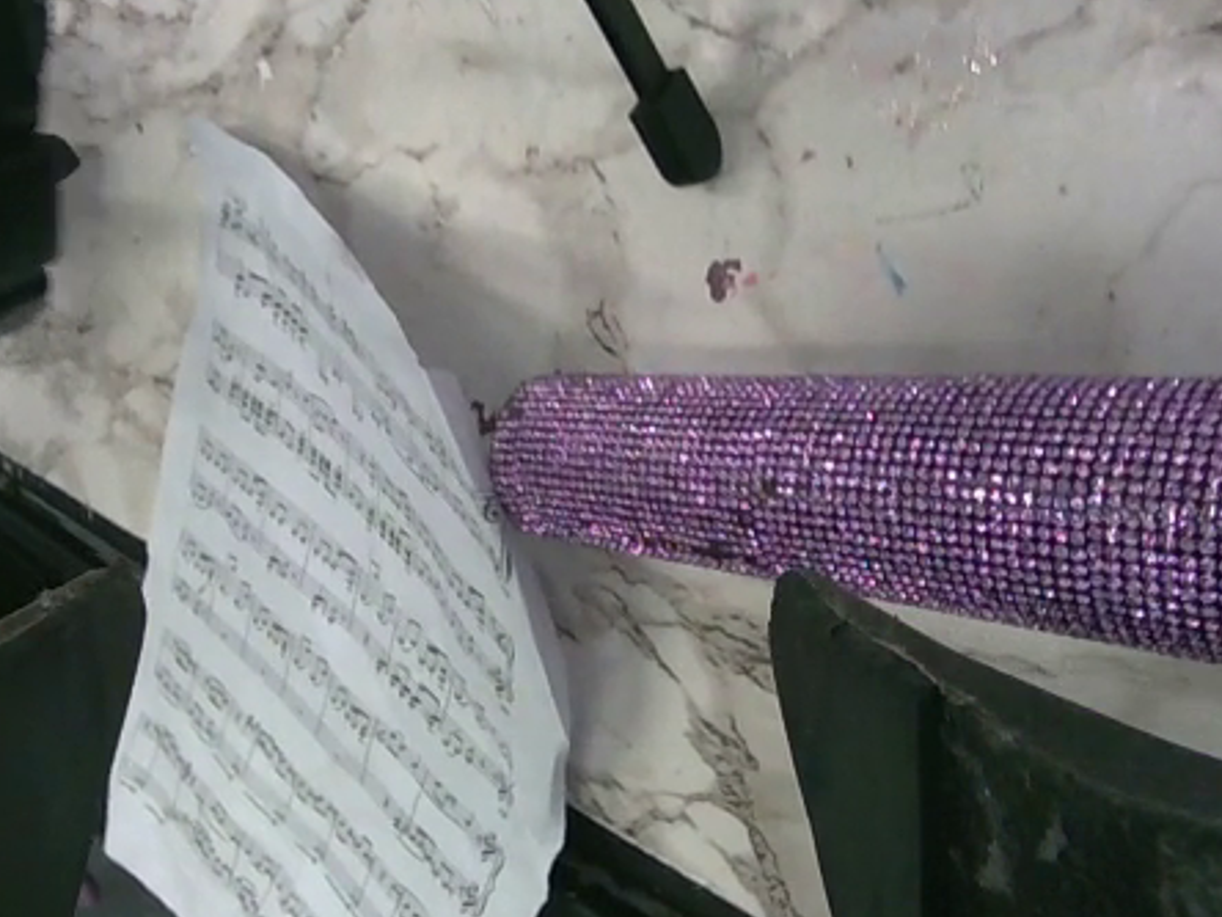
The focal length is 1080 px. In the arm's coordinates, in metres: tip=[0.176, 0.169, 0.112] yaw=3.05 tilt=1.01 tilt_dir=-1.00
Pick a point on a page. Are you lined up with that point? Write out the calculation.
Page: at (339, 766)
Where the gripper would land if lowered straight down: (700, 523)
Gap right in the image ≈ -0.163 m
Gap up in the image ≈ -0.107 m
Image right, in the arm's axes = (cos(yaw), sin(yaw)) = (cos(3.05), sin(3.05)) = (-0.996, 0.091)
Image up, in the arm's axes = (-sin(yaw), cos(yaw)) = (-0.091, -0.996)
Move = gap right · image right + gap up · image up = -0.163 · (-0.996, 0.091) + (-0.107) · (-0.091, -0.996) = (0.172, 0.092) m
New position = tip + move = (0.176, 0.169) + (0.172, 0.092) = (0.348, 0.261) m
Distance to move = √(0.172² + 0.092²) = 0.195 m
Lined up (within 0.02 m)? 0.195 ≥ 0.02, so no
